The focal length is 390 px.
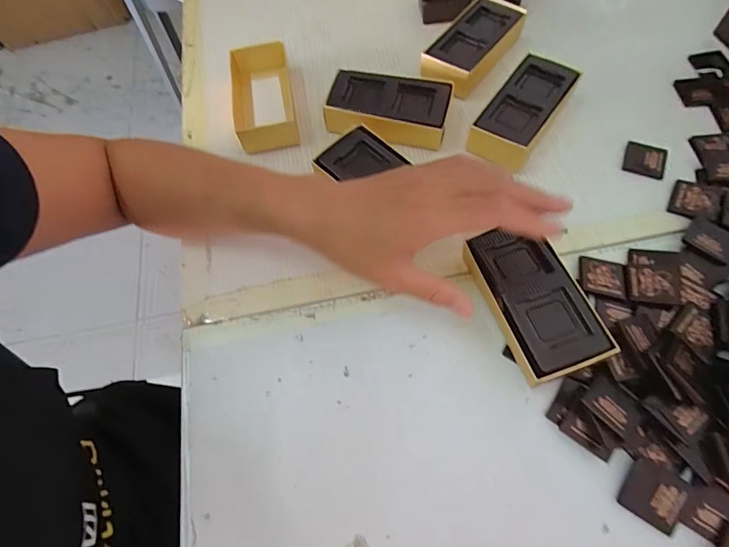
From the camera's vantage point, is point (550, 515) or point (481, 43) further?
point (481, 43)

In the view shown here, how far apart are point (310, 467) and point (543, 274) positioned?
0.211 metres

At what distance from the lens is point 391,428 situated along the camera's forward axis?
27.5 cm

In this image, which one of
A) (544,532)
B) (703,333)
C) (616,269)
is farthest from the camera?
(616,269)

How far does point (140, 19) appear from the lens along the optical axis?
124.7 centimetres

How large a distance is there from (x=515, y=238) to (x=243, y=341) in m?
0.223

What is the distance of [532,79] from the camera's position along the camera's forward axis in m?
0.374

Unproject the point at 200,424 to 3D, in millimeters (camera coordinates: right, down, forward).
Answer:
(-118, 109, 283)

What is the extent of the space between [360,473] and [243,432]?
0.286ft

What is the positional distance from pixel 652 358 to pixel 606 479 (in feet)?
0.276

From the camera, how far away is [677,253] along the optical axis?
0.312 metres

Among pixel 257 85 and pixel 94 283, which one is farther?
pixel 94 283

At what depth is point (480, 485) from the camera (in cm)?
25.3

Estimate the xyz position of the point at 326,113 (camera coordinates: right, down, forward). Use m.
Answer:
(-0.035, -0.149, 0.366)

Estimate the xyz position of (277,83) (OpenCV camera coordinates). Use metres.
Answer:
(-0.097, -0.211, 0.438)

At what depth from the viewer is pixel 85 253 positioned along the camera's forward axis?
1.048m

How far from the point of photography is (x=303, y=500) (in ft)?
0.848

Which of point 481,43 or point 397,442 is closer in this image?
point 397,442

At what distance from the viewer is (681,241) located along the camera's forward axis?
1.039ft

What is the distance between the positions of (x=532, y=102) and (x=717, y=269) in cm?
20.2

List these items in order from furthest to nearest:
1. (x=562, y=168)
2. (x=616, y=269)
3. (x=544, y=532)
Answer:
(x=562, y=168)
(x=616, y=269)
(x=544, y=532)

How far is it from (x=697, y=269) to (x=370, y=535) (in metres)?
0.314

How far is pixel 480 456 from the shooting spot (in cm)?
26.0
